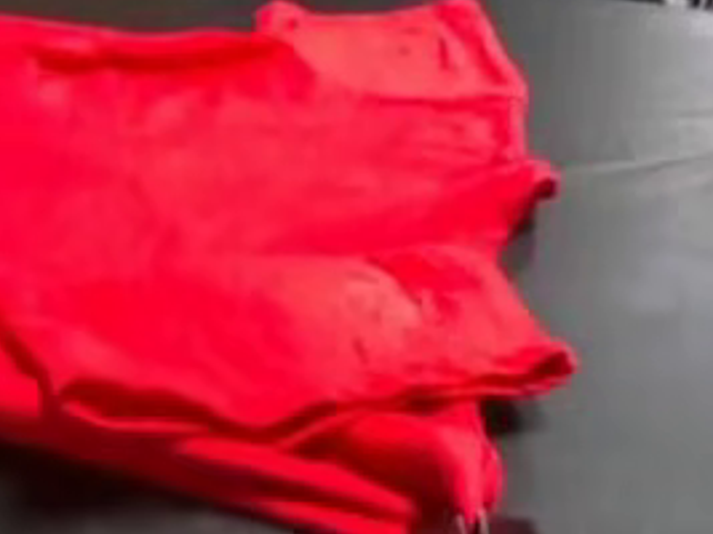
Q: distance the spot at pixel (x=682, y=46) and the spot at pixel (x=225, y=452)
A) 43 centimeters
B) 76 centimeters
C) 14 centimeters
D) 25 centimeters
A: A)
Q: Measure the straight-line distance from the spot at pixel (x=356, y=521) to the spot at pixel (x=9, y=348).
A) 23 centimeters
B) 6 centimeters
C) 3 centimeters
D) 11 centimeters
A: D)
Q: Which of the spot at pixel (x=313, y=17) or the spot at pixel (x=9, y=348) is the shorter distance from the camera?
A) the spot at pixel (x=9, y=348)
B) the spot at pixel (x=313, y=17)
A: A)
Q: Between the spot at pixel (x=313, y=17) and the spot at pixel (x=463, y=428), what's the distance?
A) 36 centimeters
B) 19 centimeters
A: A)
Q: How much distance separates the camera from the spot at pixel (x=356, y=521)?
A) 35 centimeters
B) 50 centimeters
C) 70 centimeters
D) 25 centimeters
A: D)
